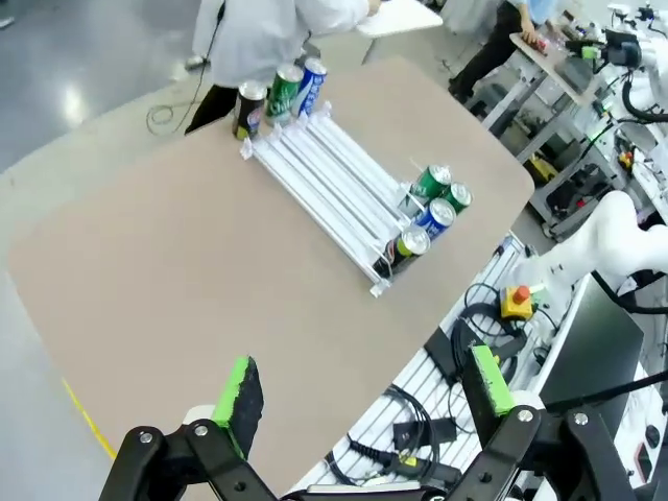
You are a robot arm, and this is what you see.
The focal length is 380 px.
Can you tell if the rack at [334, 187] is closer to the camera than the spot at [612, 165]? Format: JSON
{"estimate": true}
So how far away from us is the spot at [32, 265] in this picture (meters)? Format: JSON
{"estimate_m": 0.47}
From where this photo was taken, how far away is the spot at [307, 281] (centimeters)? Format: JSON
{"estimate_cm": 64}
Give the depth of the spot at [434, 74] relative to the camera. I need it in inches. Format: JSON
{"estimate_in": 109}
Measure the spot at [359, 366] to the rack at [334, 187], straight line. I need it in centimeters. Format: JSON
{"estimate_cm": 35}
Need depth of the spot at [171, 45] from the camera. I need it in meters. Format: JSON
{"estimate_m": 2.00}
